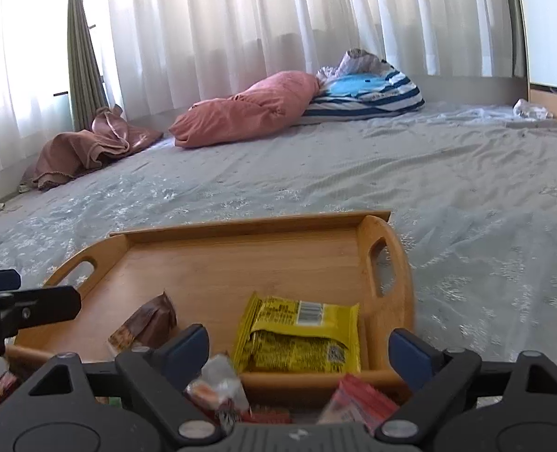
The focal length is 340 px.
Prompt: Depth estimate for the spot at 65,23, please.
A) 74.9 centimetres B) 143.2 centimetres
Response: B

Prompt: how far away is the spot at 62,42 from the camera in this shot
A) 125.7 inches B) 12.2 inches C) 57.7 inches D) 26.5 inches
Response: C

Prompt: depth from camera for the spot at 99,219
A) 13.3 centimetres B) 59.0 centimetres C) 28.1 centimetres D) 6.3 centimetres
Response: B

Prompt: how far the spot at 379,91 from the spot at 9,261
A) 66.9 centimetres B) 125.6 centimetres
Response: B

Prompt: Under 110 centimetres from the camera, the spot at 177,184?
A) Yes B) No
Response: A

